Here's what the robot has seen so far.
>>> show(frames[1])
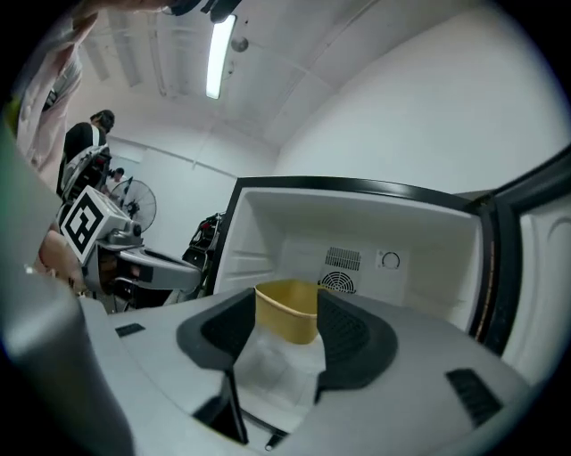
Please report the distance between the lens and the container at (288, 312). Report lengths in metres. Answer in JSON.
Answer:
{"estimate_m": 0.15}
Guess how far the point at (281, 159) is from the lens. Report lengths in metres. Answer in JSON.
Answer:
{"estimate_m": 2.34}
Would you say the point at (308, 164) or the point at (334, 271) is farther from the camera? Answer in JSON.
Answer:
{"estimate": "point at (308, 164)"}
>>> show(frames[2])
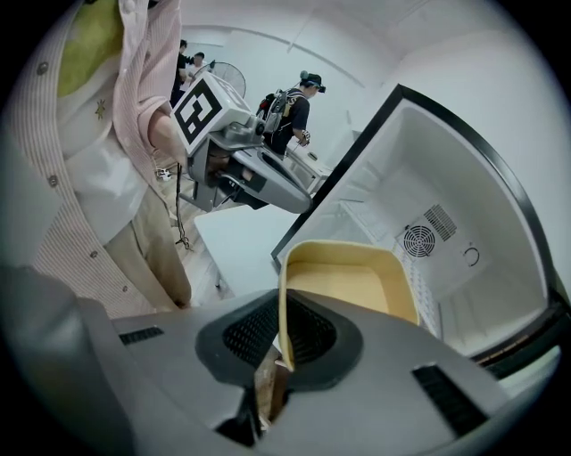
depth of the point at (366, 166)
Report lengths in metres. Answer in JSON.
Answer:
{"estimate_m": 0.19}
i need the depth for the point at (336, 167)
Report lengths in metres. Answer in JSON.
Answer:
{"estimate_m": 0.21}
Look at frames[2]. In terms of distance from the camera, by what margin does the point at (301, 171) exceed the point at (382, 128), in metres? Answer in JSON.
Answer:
{"estimate_m": 1.38}
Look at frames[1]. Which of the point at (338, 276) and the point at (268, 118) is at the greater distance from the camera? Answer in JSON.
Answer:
{"estimate": "point at (268, 118)"}
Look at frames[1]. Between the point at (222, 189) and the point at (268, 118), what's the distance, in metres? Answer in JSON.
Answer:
{"estimate_m": 1.48}
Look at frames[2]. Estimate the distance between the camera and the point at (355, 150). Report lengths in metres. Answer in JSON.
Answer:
{"estimate_m": 0.18}
